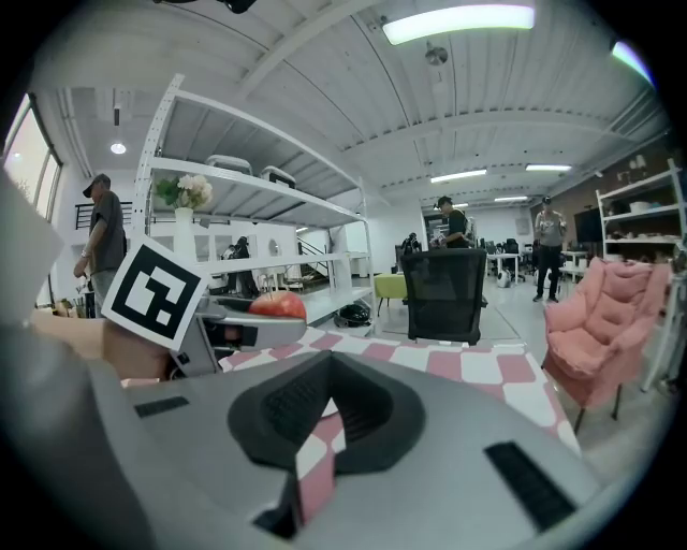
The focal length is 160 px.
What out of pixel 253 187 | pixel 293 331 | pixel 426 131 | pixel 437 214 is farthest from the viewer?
pixel 437 214

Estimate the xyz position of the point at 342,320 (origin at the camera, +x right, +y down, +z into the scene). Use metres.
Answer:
(0.053, 0.544, 1.815)

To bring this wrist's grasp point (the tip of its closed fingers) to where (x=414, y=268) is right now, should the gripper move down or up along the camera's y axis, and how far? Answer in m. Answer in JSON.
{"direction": "up", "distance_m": 0.084}

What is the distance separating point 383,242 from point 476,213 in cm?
312.1

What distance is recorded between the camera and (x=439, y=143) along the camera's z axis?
210.5cm

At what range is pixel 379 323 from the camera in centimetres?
236.2

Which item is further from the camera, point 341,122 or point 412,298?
point 341,122

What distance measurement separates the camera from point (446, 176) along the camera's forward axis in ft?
8.688

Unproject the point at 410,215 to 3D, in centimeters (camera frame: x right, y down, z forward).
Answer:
(216.5, -173.4, 447.6)

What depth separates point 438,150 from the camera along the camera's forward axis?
2323 millimetres

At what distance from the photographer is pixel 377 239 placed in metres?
5.018

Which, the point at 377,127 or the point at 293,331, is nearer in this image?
the point at 293,331

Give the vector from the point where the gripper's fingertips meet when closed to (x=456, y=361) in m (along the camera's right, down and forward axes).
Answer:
(0.233, 0.116, 0.140)

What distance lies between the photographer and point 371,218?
5.038 meters

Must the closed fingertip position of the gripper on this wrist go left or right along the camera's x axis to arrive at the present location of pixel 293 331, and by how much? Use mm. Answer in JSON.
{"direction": "left", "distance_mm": 40}

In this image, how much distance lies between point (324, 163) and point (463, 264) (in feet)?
4.229

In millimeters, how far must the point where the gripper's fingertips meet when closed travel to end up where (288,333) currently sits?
69

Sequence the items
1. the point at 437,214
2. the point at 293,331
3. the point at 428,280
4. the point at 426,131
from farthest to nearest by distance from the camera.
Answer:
1. the point at 437,214
2. the point at 426,131
3. the point at 428,280
4. the point at 293,331

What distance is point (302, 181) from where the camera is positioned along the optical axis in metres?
1.530

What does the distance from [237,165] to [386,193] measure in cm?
404.3

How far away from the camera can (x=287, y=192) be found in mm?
887

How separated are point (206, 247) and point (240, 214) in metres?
5.588

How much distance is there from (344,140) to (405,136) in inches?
36.69

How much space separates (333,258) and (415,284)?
2.070 ft

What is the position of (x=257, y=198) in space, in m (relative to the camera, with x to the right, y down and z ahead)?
(-0.514, -0.475, 0.913)

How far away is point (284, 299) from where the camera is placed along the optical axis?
0.189 m

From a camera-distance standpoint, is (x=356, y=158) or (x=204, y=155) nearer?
(x=204, y=155)
